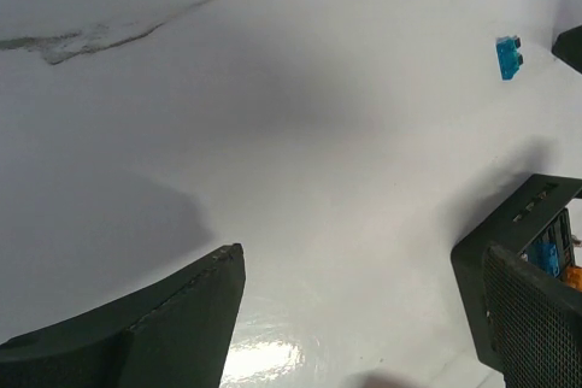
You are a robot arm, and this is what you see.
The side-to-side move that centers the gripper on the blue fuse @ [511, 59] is 83 mm right.
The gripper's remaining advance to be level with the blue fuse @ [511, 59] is 127 mm.
